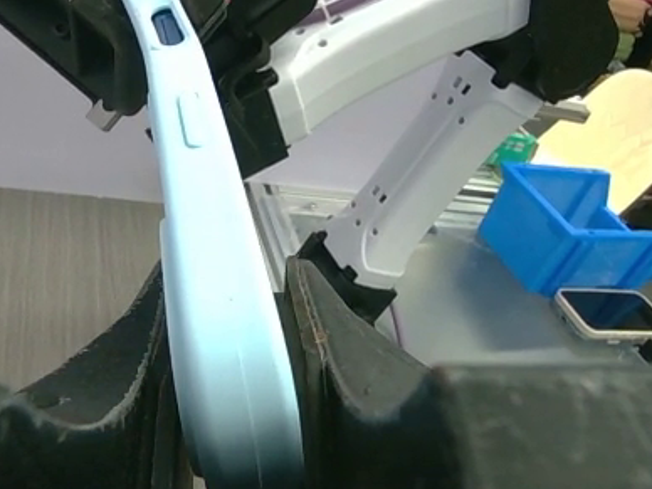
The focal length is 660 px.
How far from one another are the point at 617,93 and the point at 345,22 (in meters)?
2.019

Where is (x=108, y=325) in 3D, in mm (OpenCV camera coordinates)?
(-204, 75, 608)

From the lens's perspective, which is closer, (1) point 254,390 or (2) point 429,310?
(1) point 254,390

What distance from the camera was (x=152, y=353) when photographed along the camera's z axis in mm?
89

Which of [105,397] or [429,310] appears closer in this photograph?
[105,397]

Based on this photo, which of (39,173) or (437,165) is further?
(39,173)

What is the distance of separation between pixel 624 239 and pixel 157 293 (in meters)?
0.846

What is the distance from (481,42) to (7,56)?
49.0 cm

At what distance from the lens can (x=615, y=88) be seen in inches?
84.32

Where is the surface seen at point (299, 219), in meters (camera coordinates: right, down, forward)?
(-0.035, -0.033, 0.848)

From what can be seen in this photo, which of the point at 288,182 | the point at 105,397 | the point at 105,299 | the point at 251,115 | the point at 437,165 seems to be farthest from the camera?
the point at 288,182

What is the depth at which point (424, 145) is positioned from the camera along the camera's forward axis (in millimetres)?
493

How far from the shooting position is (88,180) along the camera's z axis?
0.750 metres

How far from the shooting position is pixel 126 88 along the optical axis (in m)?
0.214

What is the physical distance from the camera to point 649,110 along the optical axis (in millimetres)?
2103

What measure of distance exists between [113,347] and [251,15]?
0.896ft

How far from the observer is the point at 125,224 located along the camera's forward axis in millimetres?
725

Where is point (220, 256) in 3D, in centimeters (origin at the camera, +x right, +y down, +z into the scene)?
(-1.4, 0.2, 8.8)

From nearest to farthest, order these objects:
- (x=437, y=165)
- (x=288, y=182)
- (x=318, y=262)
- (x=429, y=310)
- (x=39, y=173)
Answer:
(x=437, y=165), (x=318, y=262), (x=39, y=173), (x=429, y=310), (x=288, y=182)

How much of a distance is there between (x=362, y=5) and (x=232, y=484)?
34.6 cm

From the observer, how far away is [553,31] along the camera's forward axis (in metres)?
0.417

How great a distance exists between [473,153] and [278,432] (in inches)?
17.28

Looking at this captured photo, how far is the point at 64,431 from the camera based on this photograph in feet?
0.139
